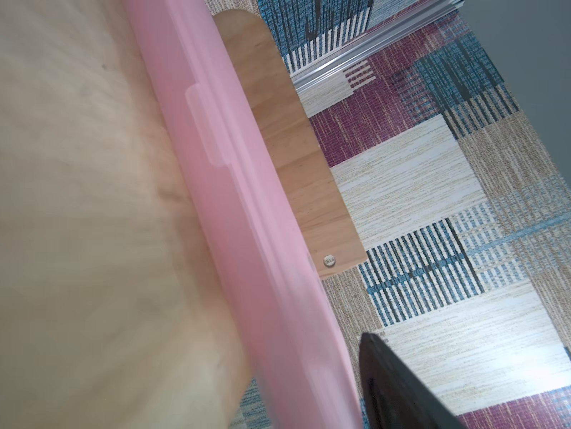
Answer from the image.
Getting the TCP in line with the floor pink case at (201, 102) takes 2.2 cm to the left and 8.2 cm up.
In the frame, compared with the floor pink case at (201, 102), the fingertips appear lower.
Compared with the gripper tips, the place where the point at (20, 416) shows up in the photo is lower.
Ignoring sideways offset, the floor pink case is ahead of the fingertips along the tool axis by 1.4 cm.
